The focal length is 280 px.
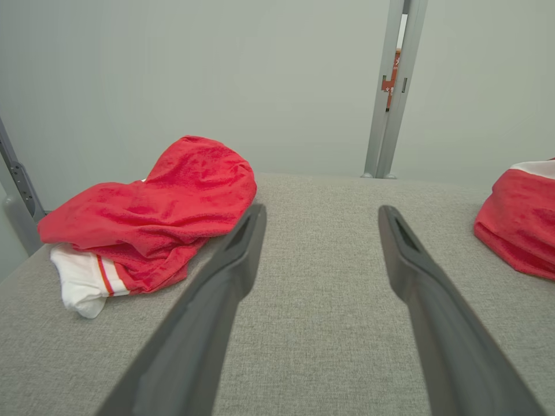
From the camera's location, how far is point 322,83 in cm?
66.9

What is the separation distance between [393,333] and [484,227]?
18.2 centimetres

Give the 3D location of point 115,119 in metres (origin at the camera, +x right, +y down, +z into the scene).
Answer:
(-0.413, -0.227, 0.762)

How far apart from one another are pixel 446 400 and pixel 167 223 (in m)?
0.28

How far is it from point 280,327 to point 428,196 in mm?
304

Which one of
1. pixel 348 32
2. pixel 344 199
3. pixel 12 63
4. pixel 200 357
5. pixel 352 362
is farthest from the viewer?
pixel 12 63

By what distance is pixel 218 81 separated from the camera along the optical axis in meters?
0.69

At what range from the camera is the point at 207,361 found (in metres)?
0.07

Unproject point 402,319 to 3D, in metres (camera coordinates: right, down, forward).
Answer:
(0.103, 0.093, 0.225)

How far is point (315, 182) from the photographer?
440 millimetres

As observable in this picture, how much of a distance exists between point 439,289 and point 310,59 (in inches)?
27.06

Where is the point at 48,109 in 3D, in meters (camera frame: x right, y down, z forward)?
(-0.582, -0.252, 0.762)

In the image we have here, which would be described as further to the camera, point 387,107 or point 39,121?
point 39,121

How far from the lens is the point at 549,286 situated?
24.2cm

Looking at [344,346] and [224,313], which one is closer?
[224,313]

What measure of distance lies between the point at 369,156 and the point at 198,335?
760 mm

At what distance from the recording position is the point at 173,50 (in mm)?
665

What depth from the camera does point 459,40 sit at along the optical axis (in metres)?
0.58

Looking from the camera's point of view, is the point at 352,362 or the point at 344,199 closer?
the point at 352,362

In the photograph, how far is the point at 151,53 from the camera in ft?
2.21

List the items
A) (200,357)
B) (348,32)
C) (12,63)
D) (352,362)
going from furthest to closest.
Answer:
(12,63), (348,32), (352,362), (200,357)

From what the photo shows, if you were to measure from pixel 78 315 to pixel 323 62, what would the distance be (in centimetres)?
64.4

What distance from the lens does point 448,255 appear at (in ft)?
0.93
